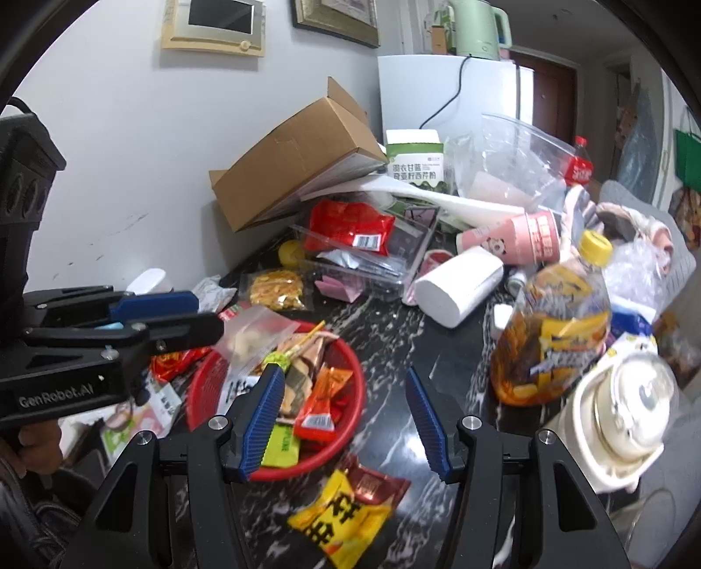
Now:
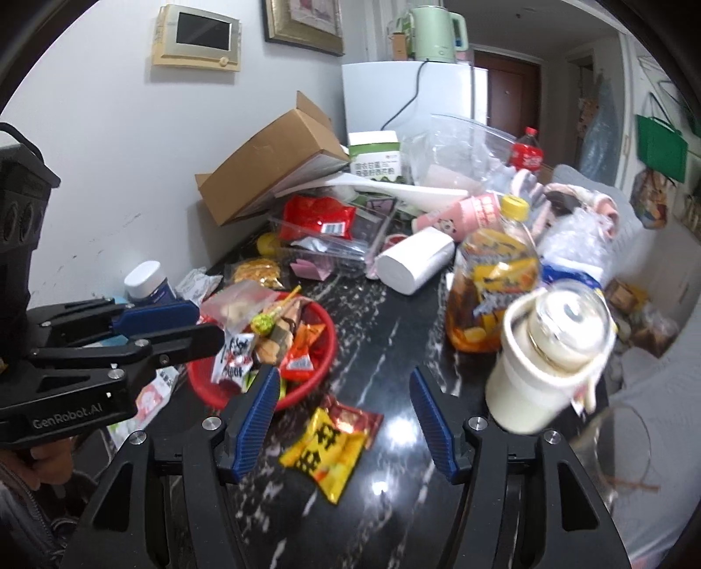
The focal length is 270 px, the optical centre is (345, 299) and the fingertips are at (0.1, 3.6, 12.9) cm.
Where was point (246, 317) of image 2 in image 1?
[257, 354]
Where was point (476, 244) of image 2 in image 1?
[544, 287]
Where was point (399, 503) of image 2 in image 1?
out of view
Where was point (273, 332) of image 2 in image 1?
[289, 374]
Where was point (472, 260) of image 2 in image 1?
[541, 310]
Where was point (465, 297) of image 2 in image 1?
[523, 351]
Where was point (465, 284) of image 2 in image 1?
[527, 336]
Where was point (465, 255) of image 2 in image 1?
[531, 300]
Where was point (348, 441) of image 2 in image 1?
[367, 516]
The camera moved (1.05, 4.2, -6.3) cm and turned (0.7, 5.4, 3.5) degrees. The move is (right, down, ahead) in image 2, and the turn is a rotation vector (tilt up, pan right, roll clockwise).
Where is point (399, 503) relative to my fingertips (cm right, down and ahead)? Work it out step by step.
Match in image 1: out of view, so can't triangulate
Depth by eye ≈ 19.8 cm
Right of the camera ≈ 5.2 cm
Down from the camera ≈ 19.3 cm
Offset = (right, down, depth) - fingertips = (5.2, 19.3, 19.8) - (0.1, 3.6, 12.9) = (5.1, 15.7, 6.9) cm
Between the fingers? no
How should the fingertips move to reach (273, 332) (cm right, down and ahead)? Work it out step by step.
Match in image 1: (289, 374)
Lens distortion: small
With the camera's turn undone = (289, 374) rotated by (-0.7, -5.4, -3.5) degrees = (267, 384)
Disparity in y = 384 - 332 = 52 px
Pixels from centre = 384 - 299 = 85 px
Depth = (focal length · move down - pixels from centre · move ahead) / disparity = (270 · 4.2 - 85 · (-6.3)) / 52 = (1134 - (-535.5)) / 52 = 1669.5 / 52 = 32.1 cm
Right of the camera ≈ -8.8 cm
Down from the camera ≈ 4.1 cm
Offset = (right, down, depth) - fingertips = (-8.8, 4.1, 32.1) - (0.1, 3.6, 12.9) = (-8.9, 0.5, 19.2) cm
Between the fingers? no
